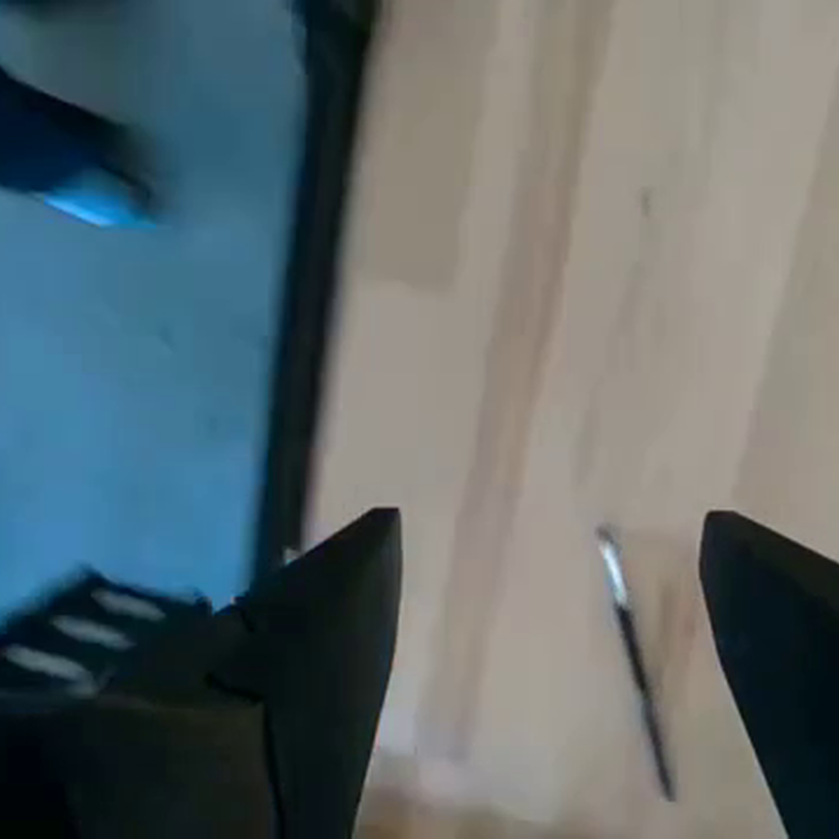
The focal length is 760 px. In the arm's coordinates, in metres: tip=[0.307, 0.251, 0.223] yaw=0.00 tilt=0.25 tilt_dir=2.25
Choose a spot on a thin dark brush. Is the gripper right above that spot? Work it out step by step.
Thin dark brush: pixel (635, 667)
Going straight down, the gripper lands at: (596, 371)
Gap right in the picture ≈ 0.023 m
Gap up in the picture ≈ -0.141 m
Picture right, in the arm's axes = (cos(yaw), sin(yaw)) = (cos(0.00), sin(0.00)) = (1.000, 0.000)
Picture up, in the arm's axes = (-sin(yaw), cos(yaw)) = (0.000, 1.000)
Move = gap right · picture right + gap up · picture up = 0.023 · (1.000, 0.000) + (-0.141) · (0.000, 1.000) = (0.023, -0.141) m
Target = tip + move = (0.307, 0.251) + (0.023, -0.141) = (0.330, 0.110) m
Distance to move = √(0.023² + (-0.141)²) = 0.143 m
Lined up (within 0.02 m)? 0.143 ≥ 0.02, so no
